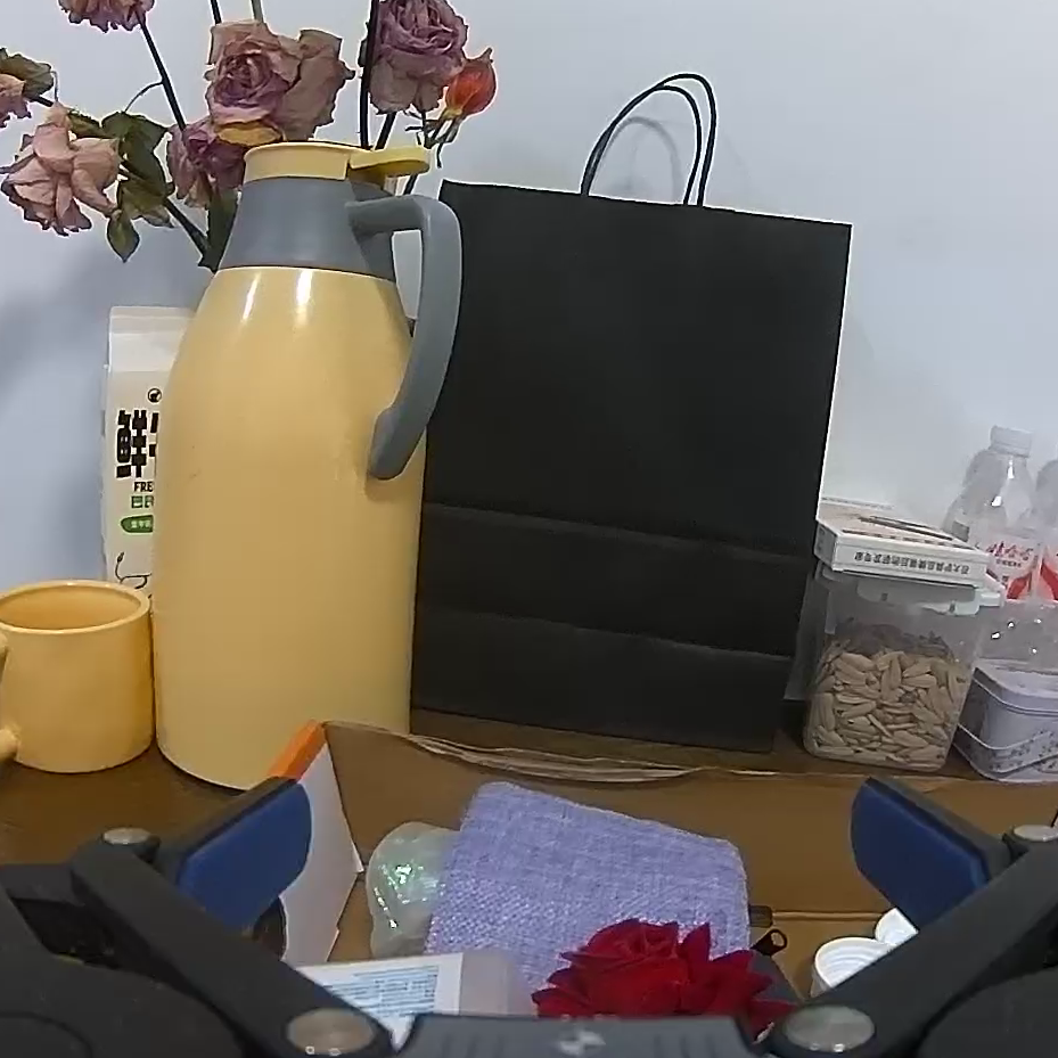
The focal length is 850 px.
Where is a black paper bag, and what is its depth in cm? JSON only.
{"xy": [629, 432], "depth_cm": 49.5}
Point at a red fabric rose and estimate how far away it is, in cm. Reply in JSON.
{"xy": [634, 967], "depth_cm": 17.7}
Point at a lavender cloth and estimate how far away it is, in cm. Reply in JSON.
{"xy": [540, 869], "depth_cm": 25.9}
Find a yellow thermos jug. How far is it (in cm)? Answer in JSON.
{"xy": [300, 396], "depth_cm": 35.3}
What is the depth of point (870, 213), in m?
0.557
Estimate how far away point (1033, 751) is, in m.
0.488
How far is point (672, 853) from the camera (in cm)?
27.5
